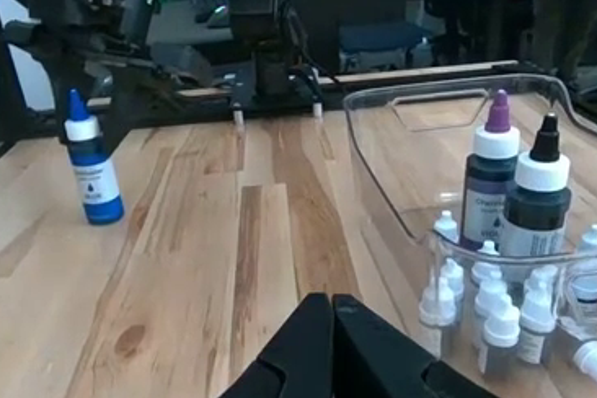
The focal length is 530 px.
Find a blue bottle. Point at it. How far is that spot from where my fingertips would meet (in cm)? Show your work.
Where the fingertips would meet: at (336, 314), depth ≈ 10.9 cm
Blue bottle: at (92, 165), depth ≈ 46.1 cm
Forward = object depth - fingertip depth = 46.1 - 10.9 = 35.2 cm
Right of the fingertips ≈ -17.9 cm
Down from the fingertips ≈ -7.0 cm
Distance = sqrt(forward^2 + right^2 + down^2) = sqrt(35.2^2 + (-17.9)^2 + (-7.0)^2) = 40.1 cm
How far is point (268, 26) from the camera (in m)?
0.661
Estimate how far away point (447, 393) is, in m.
0.064
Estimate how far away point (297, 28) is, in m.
0.710
